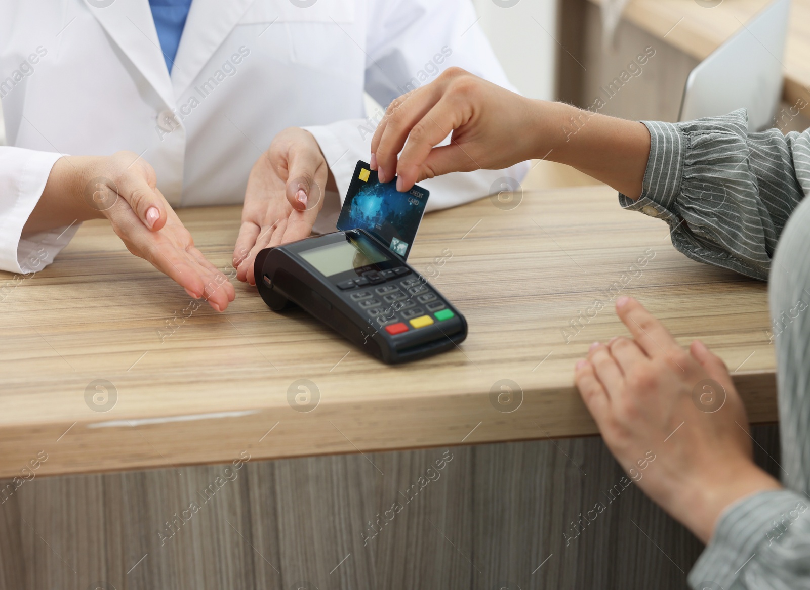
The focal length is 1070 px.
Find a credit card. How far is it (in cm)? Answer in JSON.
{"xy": [383, 210], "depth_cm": 82.3}
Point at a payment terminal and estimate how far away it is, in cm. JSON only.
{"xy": [361, 293], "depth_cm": 73.2}
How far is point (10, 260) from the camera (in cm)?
85.9
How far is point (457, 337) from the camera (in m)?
0.721
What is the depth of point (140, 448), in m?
0.670
